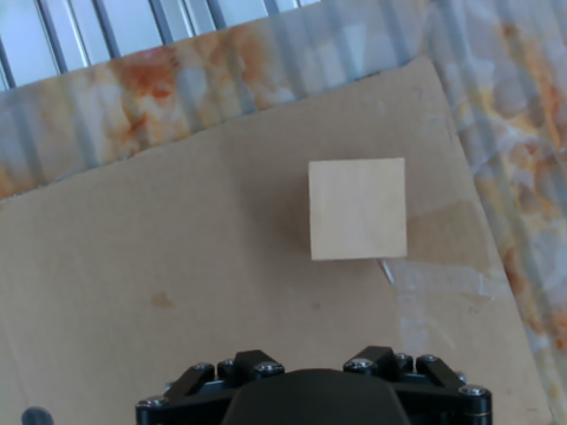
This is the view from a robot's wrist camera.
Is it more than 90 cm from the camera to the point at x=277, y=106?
No.
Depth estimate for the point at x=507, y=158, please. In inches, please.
The depth is 15.1 in.
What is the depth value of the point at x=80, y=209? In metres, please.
It's roughly 0.397 m from the lens.
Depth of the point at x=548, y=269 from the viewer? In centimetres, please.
38.2 cm from the camera.
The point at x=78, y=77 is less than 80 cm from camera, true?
Yes.
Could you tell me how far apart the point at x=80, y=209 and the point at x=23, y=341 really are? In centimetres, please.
My estimate is 10.3 cm.
